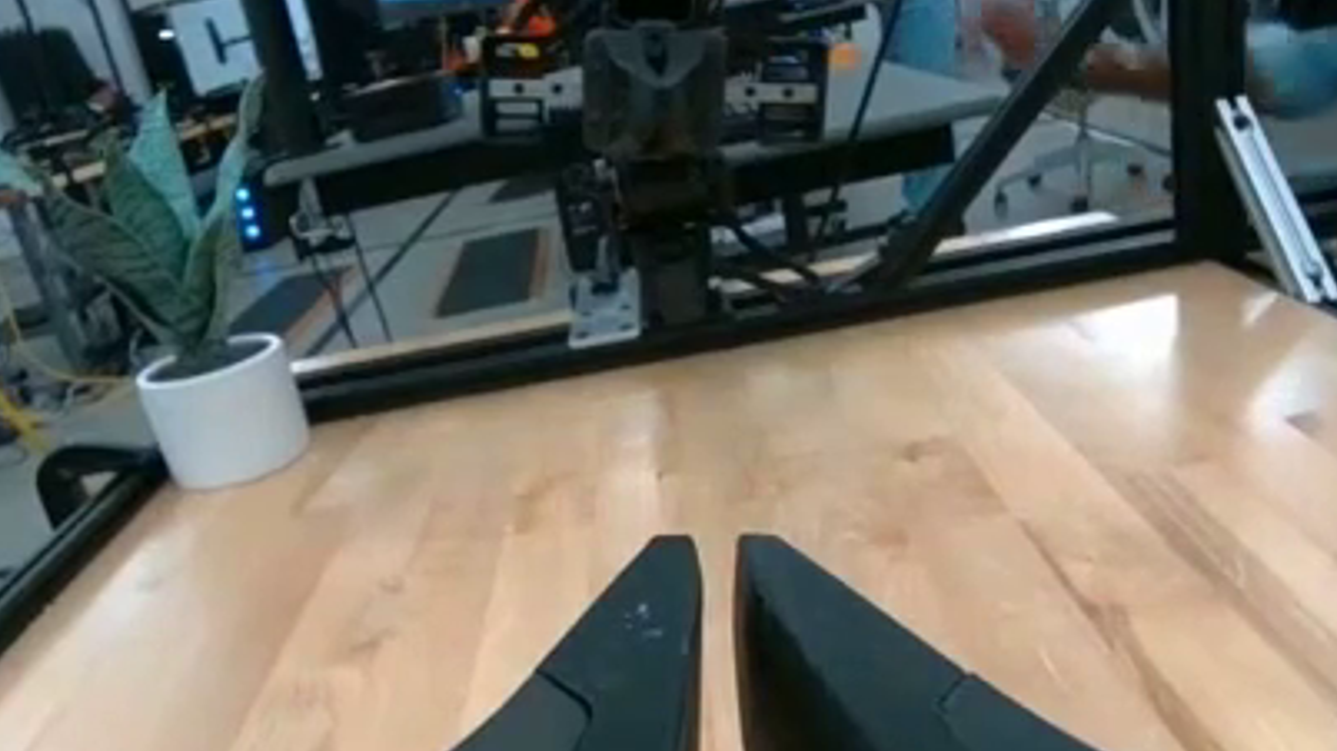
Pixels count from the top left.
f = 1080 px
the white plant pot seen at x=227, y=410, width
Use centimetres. 9.6
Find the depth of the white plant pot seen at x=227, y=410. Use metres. 0.693
